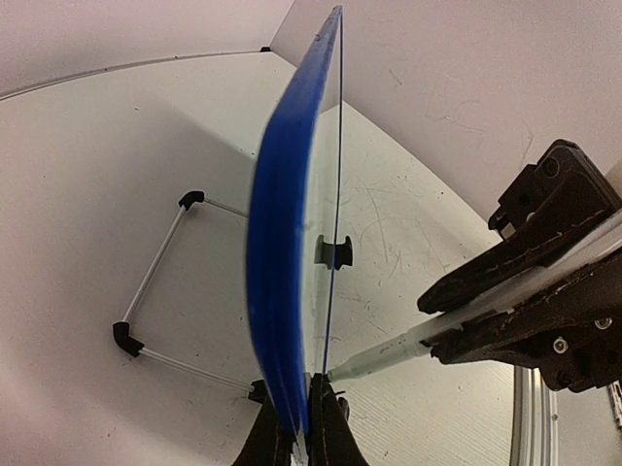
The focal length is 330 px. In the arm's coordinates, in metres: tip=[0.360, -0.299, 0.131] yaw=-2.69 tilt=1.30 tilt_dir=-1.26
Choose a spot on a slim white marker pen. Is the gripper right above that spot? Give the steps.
Slim white marker pen: at (384, 357)
Where the gripper would land: (209, 444)
Offset right in the picture ≈ 0.020 m
Offset up in the picture ≈ 0.009 m
Picture right, in the arm's axes = (cos(yaw), sin(yaw)) = (cos(-2.69), sin(-2.69)) = (-0.900, -0.436)
Picture up, in the arm's axes = (-sin(yaw), cos(yaw)) = (0.436, -0.900)
Move = offset right × picture right + offset up × picture up = 0.020 × (-0.900, -0.436) + 0.009 × (0.436, -0.900) = (-0.014, -0.017) m
New position = tip + move = (0.360, -0.299) + (-0.014, -0.017) = (0.346, -0.316) m
Length of the move = √((-0.014)² + (-0.017)²) = 0.022 m
Lined up (within 0.02 m)? 0.022 ≥ 0.02, so no
